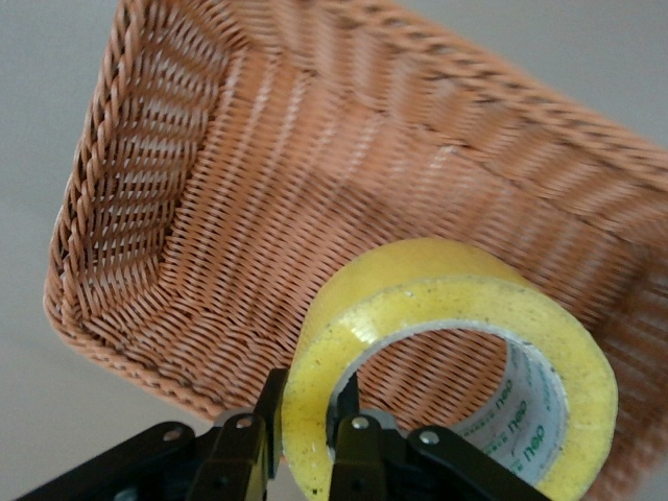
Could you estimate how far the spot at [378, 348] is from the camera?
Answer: That's 4.8in.
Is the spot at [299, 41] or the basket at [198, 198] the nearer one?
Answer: The spot at [299, 41] is the nearer one.
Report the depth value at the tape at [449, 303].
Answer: Estimated at 4.6in.
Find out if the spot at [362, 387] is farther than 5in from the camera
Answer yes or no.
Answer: yes
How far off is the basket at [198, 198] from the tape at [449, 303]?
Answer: About 8.0in, straight-line.
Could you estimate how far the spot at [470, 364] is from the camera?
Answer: It's 10.8in away.
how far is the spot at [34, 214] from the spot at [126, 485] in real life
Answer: Just about 10.8in.
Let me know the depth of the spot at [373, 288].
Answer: Estimated at 4.8in.
